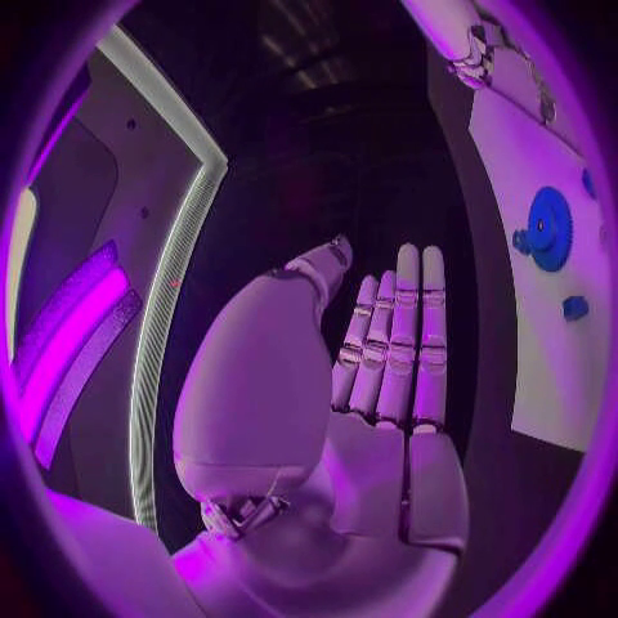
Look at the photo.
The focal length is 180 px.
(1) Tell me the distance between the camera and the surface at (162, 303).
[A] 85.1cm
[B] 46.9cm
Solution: A
